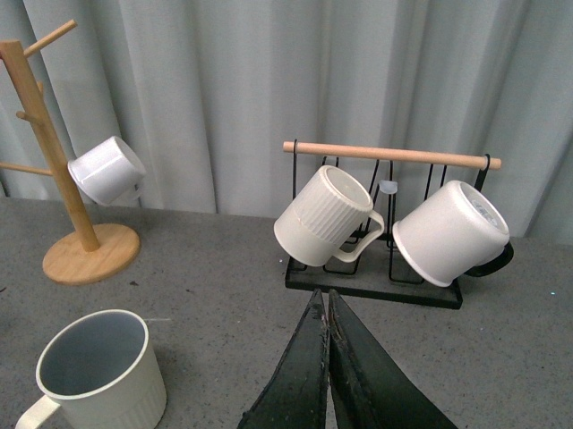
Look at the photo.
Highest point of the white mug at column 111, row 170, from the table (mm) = 169
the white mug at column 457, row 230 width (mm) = 111
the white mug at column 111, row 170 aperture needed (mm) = 82
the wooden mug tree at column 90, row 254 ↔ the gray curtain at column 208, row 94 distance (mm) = 291
